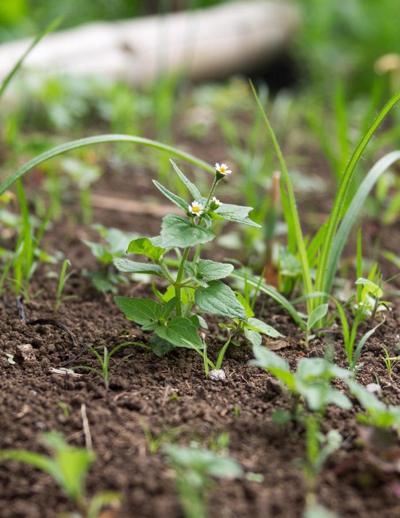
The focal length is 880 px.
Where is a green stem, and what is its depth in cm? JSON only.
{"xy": [179, 281], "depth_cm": 58.9}
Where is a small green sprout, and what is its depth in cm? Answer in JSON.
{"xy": [190, 276], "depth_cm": 58.1}
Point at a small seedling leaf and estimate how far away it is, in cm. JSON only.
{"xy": [137, 267], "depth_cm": 58.8}
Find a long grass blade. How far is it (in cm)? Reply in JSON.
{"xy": [291, 204], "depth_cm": 64.3}
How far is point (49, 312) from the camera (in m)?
0.676
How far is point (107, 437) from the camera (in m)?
0.526
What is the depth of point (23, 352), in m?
0.612
